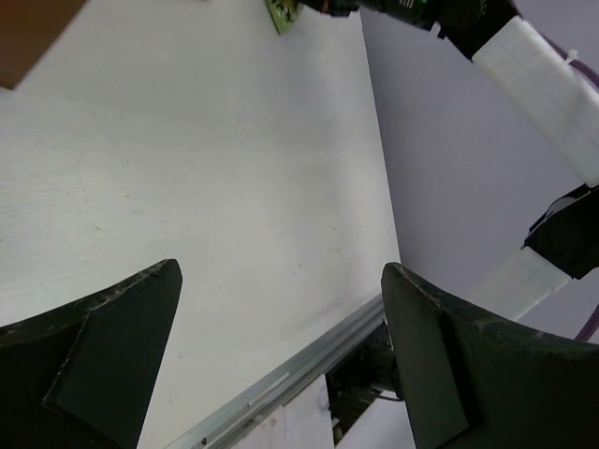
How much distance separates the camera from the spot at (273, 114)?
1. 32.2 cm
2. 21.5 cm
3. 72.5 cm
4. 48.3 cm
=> 4
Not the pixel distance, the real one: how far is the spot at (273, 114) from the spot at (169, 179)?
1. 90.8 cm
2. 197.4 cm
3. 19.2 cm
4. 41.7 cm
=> 3
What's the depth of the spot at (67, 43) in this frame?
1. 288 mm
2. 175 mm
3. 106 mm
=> 1
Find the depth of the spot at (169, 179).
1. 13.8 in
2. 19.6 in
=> 1
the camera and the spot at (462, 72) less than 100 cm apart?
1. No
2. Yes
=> 2
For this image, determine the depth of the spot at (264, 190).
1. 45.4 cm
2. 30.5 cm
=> 1
